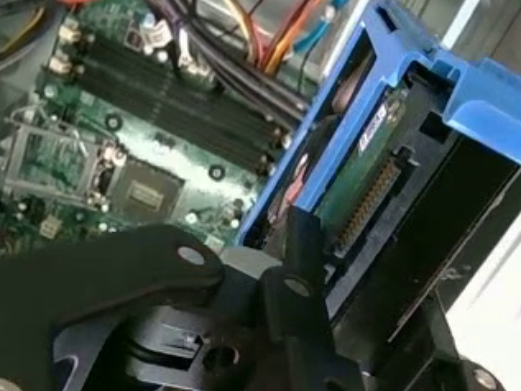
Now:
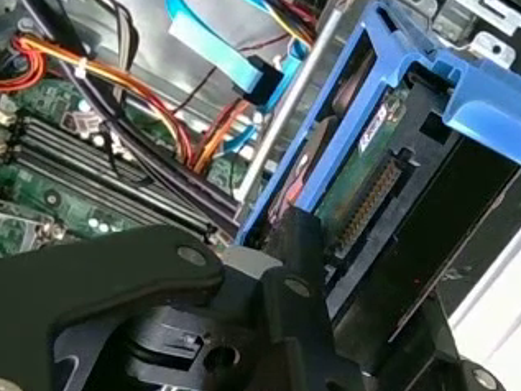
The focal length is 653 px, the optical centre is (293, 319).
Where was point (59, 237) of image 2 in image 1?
[120, 163]
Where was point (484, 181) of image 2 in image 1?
on the gripper
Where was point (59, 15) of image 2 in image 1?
out of view
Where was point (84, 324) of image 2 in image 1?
on the gripper
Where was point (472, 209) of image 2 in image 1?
on the gripper
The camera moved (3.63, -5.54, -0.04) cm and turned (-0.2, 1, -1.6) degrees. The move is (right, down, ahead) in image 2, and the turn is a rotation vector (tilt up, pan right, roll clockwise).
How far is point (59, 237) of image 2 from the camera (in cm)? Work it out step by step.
Same point in image 1: (120, 163)
Lens distortion: small
With the camera's turn undone = (120, 163) rotated by (0.2, -1, 1.6) degrees = (112, 155)
Shift in y = 155 − 237 = -82 px
Pixels from centre = 155 − 319 = -164 px
Depth = (focal length × move down − pixels from centre × move ahead) / shift = (653 × (-5.54) − (-164) × (-0.04)) / (-82) = (-3617.62 − 6.56) / (-82) = -3624.18 / (-82) = 44.2 cm
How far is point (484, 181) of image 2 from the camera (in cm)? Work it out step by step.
Same point in image 1: it moves with the camera, so can't triangulate
Estimated depth ≈ 12.4 cm
